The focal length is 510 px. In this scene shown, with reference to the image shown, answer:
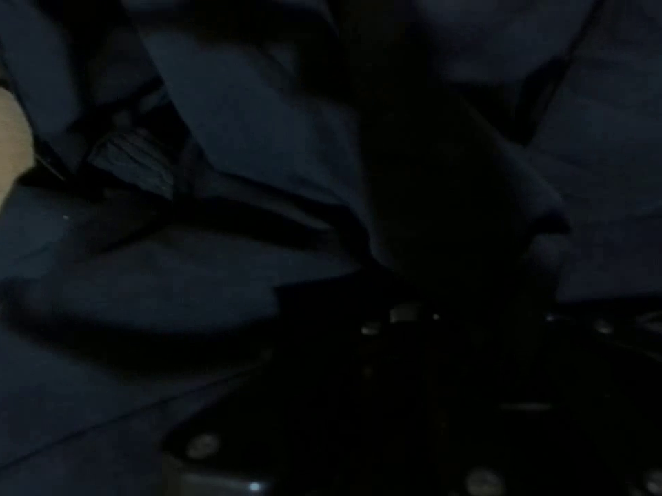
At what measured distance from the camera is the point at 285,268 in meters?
0.14

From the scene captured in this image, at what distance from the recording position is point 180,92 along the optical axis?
0.17 metres

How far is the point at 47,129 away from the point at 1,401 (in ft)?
0.42

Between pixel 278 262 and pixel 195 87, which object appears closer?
pixel 278 262

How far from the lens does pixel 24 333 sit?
11.9 centimetres

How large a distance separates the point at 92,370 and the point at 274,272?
49 millimetres

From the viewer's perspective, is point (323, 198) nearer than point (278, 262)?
No

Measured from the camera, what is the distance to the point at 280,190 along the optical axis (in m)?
0.17

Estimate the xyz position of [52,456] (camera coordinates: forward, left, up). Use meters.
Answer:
(0.108, 0.057, -0.043)

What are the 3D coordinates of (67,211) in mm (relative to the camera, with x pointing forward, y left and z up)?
(221, 110, 15)

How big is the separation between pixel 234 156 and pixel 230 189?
0.037 ft

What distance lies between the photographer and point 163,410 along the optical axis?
0.12m

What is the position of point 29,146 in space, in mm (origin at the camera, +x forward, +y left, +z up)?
(227, 129, 44)

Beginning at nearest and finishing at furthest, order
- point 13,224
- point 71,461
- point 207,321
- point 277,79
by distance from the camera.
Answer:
point 71,461 < point 207,321 < point 277,79 < point 13,224

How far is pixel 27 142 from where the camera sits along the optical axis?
0.743 feet

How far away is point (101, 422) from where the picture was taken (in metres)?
0.11

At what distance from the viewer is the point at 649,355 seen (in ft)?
0.35

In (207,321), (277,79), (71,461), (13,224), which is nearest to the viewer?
(71,461)

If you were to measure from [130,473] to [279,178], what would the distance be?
0.10 metres

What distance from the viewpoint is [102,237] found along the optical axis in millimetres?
214

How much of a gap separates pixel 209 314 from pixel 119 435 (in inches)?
1.29

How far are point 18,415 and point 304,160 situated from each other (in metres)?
0.10

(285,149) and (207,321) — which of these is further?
(285,149)
